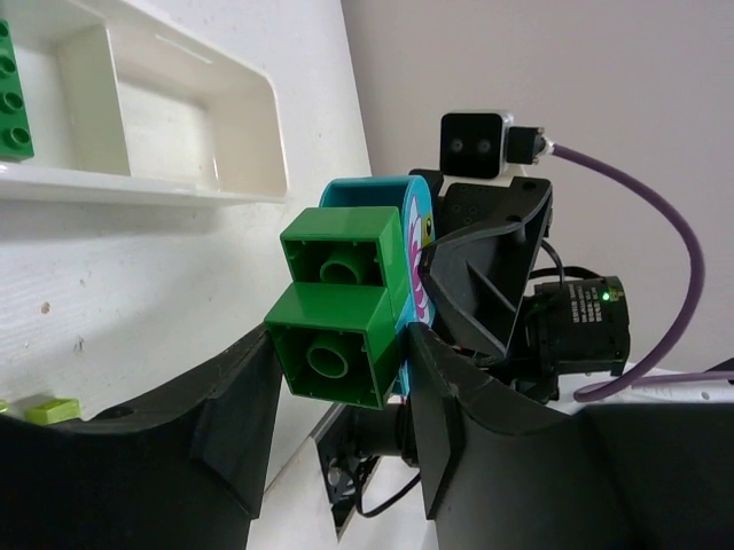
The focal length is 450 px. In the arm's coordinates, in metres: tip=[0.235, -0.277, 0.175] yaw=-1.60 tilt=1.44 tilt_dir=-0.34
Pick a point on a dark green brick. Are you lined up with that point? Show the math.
Dark green brick: at (338, 315)
Where the gripper would land if lowered straight down: (24, 364)
Gap right in the picture ~ -0.025 m (measured parallel to the ground, though from here the point appears right of the landing spot)
Gap up in the picture ~ -0.003 m
Picture right, in the arm's axes = (cos(yaw), sin(yaw)) = (cos(-1.60), sin(-1.60)) = (-0.029, -1.000)
Picture up, in the arm's axes = (-sin(yaw), cos(yaw)) = (1.000, -0.029)
Move = gap right * picture right + gap up * picture up = -0.025 * (-0.029, -1.000) + (-0.003) * (1.000, -0.029) = (-0.002, 0.025) m
Target = tip + move = (0.235, -0.277) + (-0.002, 0.025) = (0.233, -0.252) m
Distance to move = sqrt((-0.002)**2 + 0.025**2) = 0.025 m
Lined up (within 0.02 m)? 0.025 >= 0.02, so no
